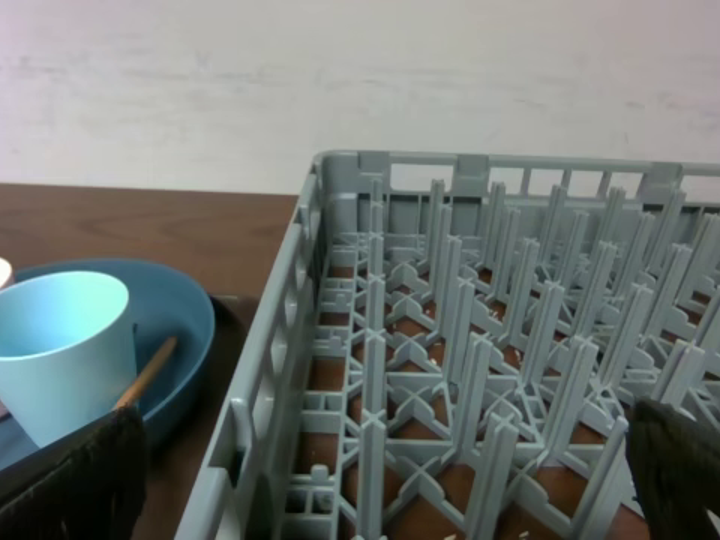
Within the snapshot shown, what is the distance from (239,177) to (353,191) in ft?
0.698

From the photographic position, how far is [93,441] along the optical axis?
0.082 metres

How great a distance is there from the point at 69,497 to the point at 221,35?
55.4cm

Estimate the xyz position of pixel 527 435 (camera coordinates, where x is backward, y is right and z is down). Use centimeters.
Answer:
(-28.5, 9.9, 9.8)

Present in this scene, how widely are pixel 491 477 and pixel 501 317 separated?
213mm

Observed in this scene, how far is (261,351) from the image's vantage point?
8.63 inches

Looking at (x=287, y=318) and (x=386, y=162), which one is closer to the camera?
(x=287, y=318)

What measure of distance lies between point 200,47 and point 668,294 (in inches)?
20.48

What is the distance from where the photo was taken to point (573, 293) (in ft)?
1.364

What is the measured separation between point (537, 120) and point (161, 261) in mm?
440

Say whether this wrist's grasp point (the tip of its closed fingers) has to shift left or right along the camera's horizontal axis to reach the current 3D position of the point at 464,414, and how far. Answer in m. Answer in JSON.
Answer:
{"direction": "right", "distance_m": 0.054}

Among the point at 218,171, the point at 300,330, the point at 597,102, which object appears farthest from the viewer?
the point at 218,171

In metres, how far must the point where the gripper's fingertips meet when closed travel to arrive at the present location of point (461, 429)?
0.191

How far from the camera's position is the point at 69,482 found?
0.250 ft

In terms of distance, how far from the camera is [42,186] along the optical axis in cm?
62.9

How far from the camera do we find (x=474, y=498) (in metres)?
0.228

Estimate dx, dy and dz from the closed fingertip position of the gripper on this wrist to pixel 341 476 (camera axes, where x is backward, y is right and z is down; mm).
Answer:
(-164, -13, 75)

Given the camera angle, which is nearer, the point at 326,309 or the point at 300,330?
the point at 300,330

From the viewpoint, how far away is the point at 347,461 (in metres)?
0.267

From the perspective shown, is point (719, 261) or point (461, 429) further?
point (719, 261)

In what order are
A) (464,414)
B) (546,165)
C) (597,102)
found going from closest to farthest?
(464,414) < (546,165) < (597,102)

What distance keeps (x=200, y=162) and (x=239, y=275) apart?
0.724 ft

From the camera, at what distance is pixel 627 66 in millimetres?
521

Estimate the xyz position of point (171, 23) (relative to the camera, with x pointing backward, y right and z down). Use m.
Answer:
(-0.532, -0.204, -0.269)

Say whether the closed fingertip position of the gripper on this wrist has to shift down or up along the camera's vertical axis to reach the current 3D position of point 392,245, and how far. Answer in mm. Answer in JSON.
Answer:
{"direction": "up", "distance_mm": 59}

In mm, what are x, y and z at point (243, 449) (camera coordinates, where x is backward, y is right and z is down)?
(-193, -45, 70)

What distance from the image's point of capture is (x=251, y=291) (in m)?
0.439
